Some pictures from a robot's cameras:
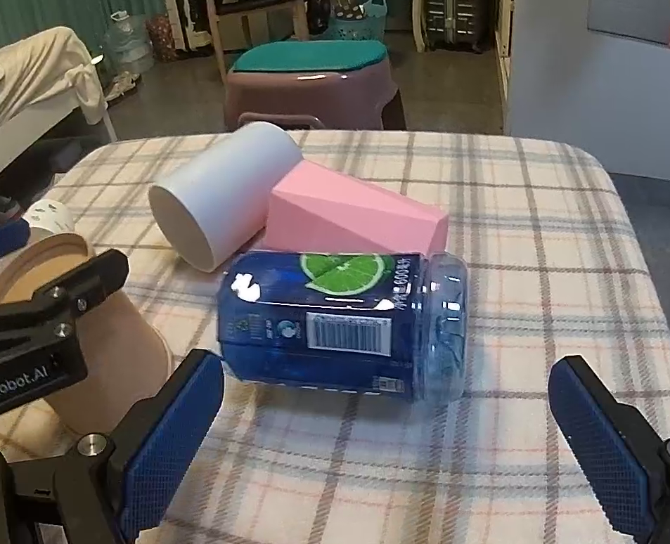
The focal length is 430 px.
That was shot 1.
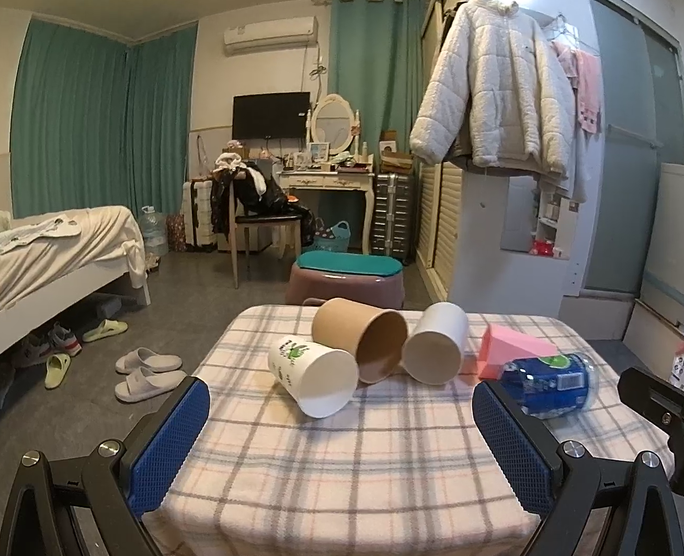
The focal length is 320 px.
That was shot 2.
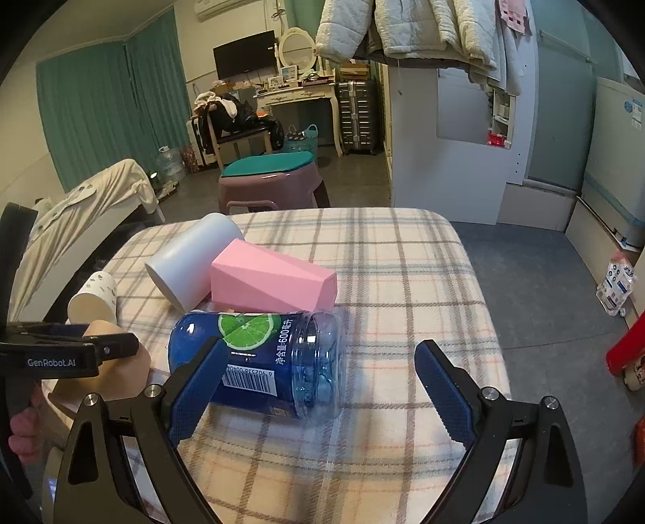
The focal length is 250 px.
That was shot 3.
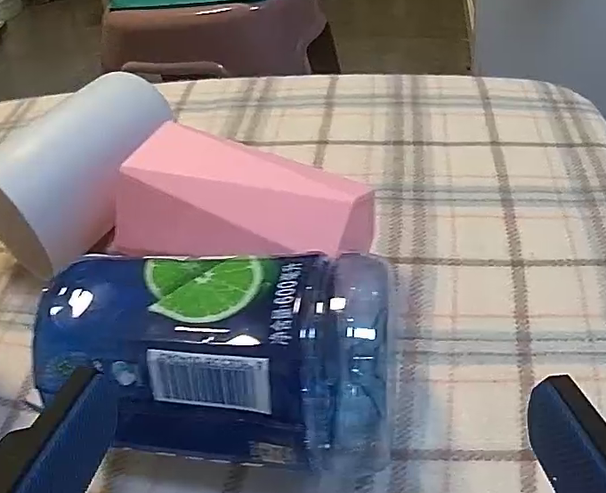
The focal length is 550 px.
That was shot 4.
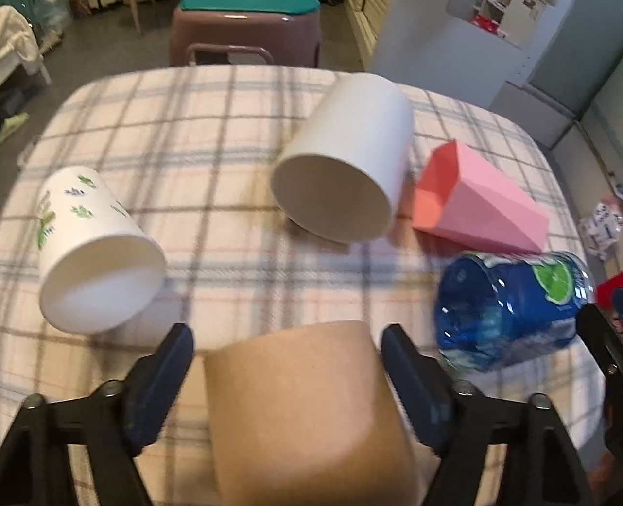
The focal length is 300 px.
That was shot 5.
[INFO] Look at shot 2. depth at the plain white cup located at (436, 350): 336mm
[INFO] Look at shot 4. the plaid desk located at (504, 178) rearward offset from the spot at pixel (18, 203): 59mm
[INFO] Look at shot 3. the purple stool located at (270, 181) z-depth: 650mm
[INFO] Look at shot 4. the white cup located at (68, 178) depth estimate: 230mm
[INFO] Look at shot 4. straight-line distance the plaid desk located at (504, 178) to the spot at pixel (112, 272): 201mm
